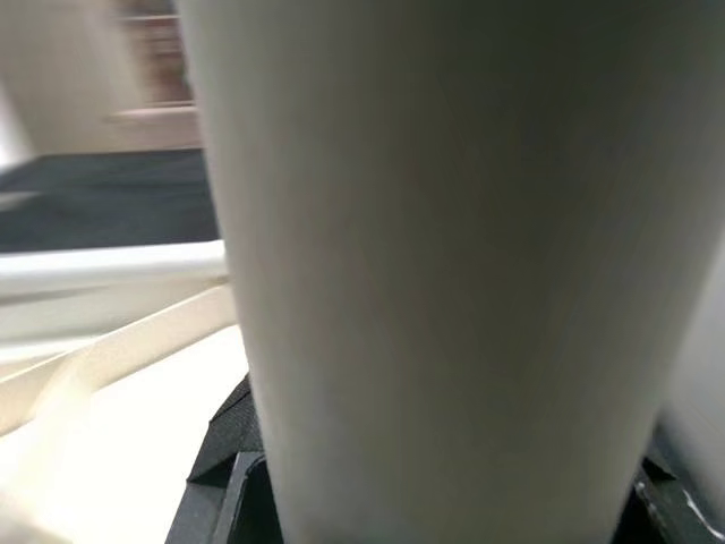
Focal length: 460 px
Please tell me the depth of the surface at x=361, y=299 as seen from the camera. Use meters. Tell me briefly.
Maybe 0.045 m.
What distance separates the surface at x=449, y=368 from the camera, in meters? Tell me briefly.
That's 0.046 m.
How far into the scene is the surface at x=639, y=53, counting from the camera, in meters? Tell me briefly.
Around 0.037 m.
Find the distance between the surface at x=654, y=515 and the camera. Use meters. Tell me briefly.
I'd say 0.061 m.
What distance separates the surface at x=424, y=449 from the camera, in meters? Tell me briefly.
Maybe 0.052 m.
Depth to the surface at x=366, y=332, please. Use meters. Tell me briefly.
Looks like 0.046 m.
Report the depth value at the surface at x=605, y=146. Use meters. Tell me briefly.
Its depth is about 0.039 m.
